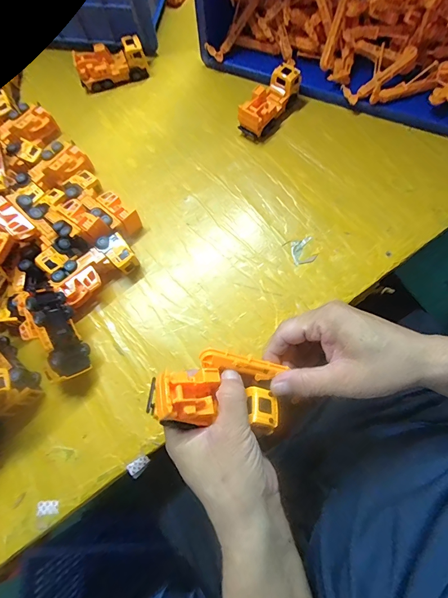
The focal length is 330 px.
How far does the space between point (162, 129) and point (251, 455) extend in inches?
17.91

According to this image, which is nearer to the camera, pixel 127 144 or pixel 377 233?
pixel 377 233

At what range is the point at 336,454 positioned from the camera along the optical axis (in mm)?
392

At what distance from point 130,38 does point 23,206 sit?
31.1cm

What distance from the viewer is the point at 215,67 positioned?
0.513 metres

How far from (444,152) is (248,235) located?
296 mm

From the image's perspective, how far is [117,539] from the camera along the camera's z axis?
0.652 metres

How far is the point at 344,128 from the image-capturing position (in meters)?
0.472

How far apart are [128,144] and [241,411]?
418 mm

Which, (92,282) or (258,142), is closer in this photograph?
(92,282)

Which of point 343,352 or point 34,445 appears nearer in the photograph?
point 343,352

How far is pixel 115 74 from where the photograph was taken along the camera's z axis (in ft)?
1.648

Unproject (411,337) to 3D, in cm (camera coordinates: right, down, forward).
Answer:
(15.1, 3.1, 26.5)

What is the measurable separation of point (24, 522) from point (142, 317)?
234 mm

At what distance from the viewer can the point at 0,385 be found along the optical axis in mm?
304

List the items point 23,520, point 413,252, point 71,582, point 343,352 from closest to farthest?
point 343,352
point 23,520
point 413,252
point 71,582

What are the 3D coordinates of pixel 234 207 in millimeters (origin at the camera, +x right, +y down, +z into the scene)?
(15, -121, 437)

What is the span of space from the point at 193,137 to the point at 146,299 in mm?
257

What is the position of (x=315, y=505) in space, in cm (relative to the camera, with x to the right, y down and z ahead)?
(9.8, 22.1, 35.3)

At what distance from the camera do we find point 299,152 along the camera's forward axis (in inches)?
18.27

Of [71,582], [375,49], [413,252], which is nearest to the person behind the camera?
[413,252]

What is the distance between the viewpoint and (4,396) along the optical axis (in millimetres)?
306

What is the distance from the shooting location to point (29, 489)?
0.342m
